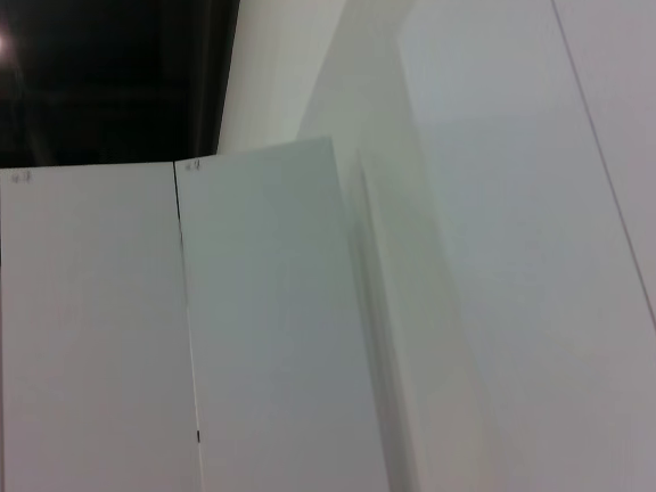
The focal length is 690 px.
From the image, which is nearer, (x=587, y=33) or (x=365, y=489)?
(x=587, y=33)

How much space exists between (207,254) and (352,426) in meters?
0.47

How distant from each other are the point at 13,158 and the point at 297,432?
4111mm

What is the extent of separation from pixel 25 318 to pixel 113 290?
17.8 cm

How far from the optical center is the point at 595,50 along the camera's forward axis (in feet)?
2.24

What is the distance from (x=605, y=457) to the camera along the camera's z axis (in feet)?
2.32

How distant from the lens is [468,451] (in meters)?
1.00

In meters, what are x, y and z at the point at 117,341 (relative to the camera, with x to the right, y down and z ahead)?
(-0.424, 0.192, 1.399)

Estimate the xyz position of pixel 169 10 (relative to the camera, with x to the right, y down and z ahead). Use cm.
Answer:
(-94.2, -139.6, 410.8)

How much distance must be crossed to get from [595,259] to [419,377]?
0.52m

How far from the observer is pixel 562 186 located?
747 millimetres

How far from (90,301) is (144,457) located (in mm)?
338

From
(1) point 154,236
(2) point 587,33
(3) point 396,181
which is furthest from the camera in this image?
(1) point 154,236

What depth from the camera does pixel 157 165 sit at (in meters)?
1.55

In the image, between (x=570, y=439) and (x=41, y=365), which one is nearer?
(x=570, y=439)

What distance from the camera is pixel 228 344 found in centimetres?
139.1

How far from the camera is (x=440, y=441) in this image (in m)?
1.10

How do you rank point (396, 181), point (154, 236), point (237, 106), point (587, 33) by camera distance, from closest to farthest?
1. point (587, 33)
2. point (396, 181)
3. point (154, 236)
4. point (237, 106)

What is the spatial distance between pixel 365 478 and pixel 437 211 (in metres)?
0.54

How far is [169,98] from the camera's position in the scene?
4748 mm

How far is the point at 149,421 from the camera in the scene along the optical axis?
4.403 feet

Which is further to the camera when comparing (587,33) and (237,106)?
(237,106)

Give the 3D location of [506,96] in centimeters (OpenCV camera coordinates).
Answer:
(21.8, -18.3, 84.8)
